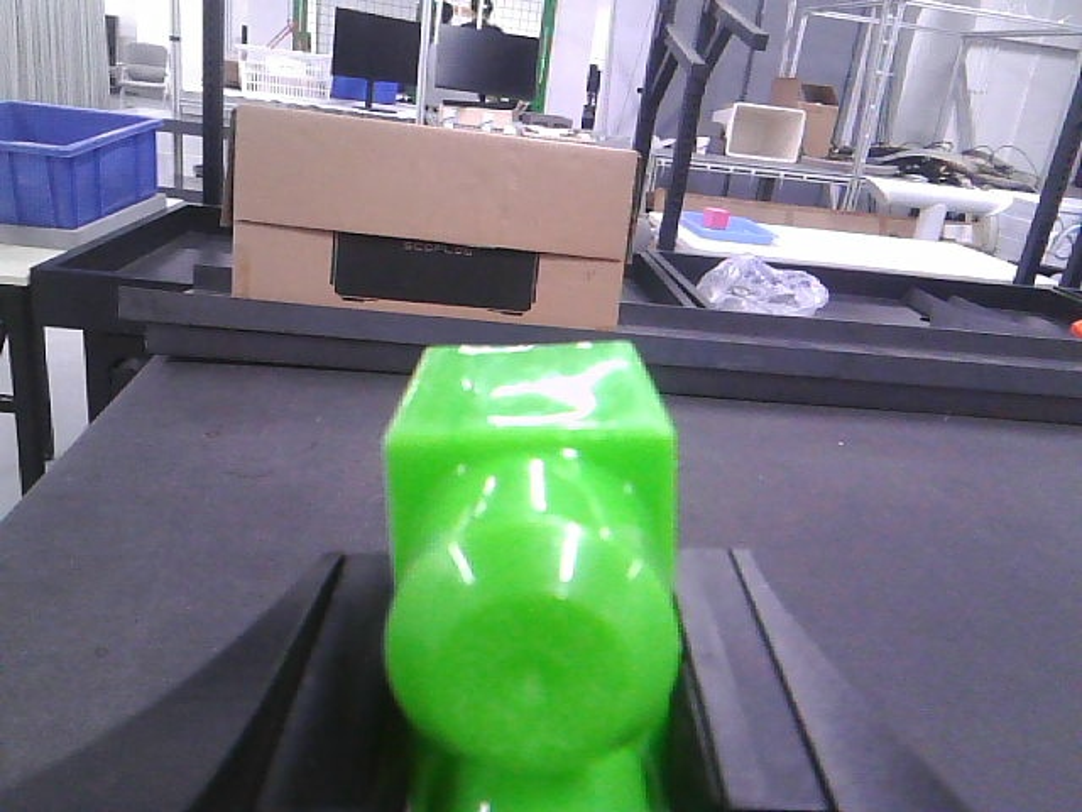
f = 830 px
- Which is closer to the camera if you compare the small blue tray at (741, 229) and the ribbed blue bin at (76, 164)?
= ribbed blue bin
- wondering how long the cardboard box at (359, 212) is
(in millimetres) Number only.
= 446
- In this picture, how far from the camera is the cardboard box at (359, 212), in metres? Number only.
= 0.937
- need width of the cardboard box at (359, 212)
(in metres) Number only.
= 0.208
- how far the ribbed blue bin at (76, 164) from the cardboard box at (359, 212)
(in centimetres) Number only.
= 74.8
